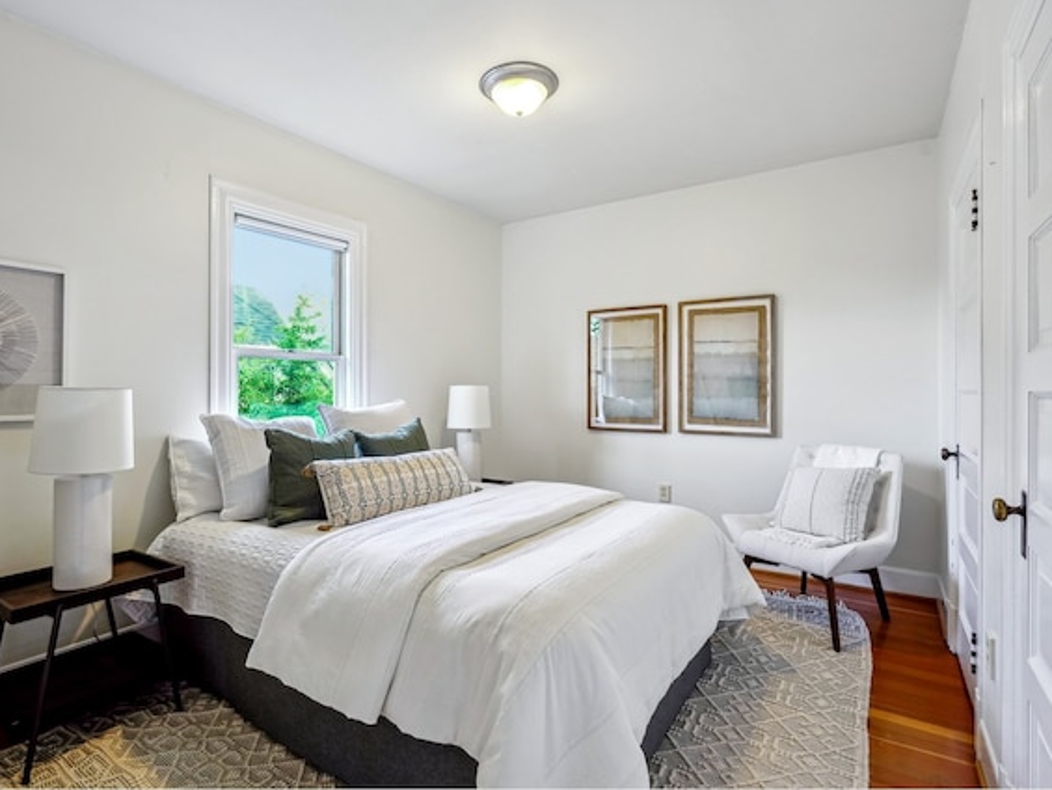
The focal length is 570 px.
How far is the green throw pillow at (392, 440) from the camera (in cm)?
287.0
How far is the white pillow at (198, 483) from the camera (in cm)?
253.6
